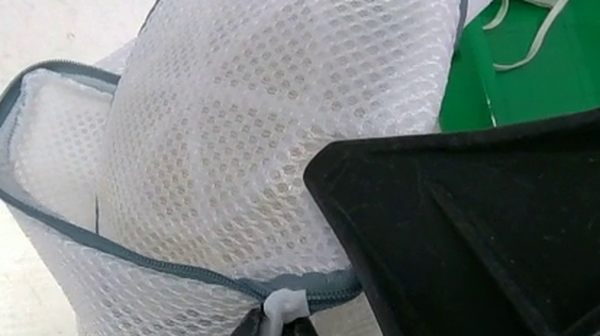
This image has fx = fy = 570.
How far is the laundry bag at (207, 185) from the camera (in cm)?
16.7
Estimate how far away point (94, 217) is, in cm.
18.8
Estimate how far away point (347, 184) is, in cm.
13.3
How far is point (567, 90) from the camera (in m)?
0.42
